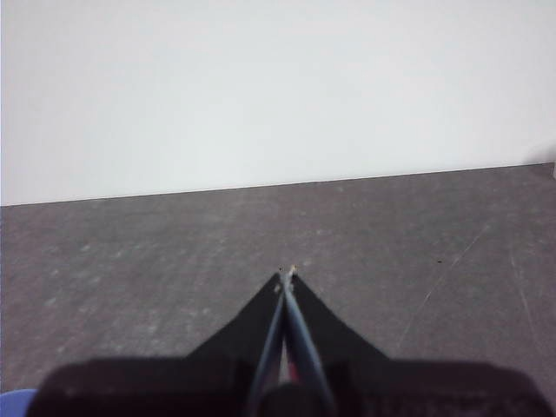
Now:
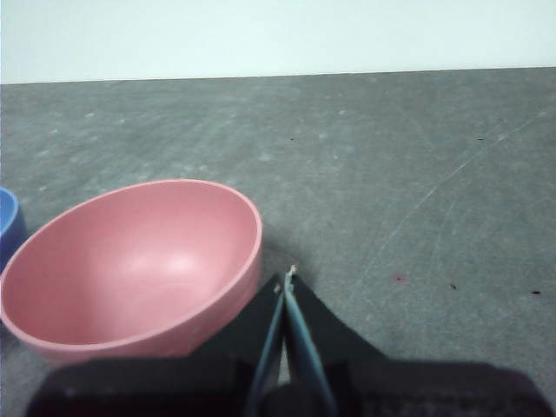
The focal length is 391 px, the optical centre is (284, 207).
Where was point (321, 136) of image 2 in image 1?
[305, 264]
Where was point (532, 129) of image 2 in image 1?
[479, 247]
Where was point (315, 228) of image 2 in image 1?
hidden
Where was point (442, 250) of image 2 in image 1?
hidden
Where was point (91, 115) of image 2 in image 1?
[87, 247]
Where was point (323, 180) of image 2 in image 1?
hidden
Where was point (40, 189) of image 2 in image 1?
[58, 351]
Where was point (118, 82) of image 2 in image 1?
[105, 200]
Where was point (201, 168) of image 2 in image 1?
[204, 312]
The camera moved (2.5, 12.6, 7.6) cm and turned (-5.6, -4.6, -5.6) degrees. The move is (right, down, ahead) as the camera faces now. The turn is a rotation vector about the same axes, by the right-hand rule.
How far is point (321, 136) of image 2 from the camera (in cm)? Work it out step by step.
In image 1: (305, 264)
Lens distortion: small
Corrected for the turn = (305, 264) rotated by (5.6, 4.6, 5.6) degrees = (332, 229)
Shift in y = 229 - 136 = 93 px
Pixels from centre = 229 - 207 = 22 px
Depth = (focal length * move down - pixels from centre * move ahead) / shift = (391 * 12.6 - 22 * 7.6) / 93 = (4926.6 - 167.2) / 93 = 4759.4 / 93 = 51.2 cm
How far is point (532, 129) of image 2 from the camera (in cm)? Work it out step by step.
In image 1: (479, 247)
Lens distortion: small
Corrected for the turn = (479, 247) rotated by (5.6, 4.6, 5.6) degrees = (515, 231)
Shift in y = 231 - 129 = 102 px
Pixels from centre = 231 - 207 = 24 px
Depth = (focal length * move down - pixels from centre * move ahead) / shift = (391 * 12.6 - 24 * 7.6) / 102 = (4926.6 - 182.4) / 102 = 4744.2 / 102 = 46.5 cm
